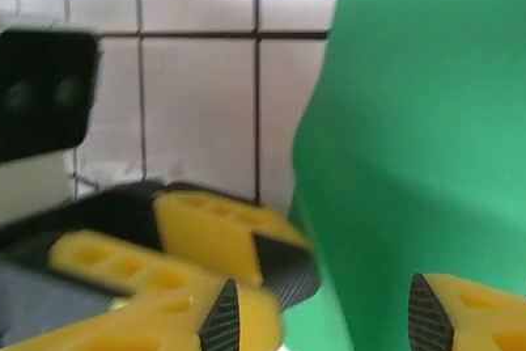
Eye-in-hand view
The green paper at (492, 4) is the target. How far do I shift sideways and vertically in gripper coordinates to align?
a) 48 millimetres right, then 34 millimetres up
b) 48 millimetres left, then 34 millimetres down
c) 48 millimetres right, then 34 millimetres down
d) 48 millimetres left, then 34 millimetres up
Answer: a
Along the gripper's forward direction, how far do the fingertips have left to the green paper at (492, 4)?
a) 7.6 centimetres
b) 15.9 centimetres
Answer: a
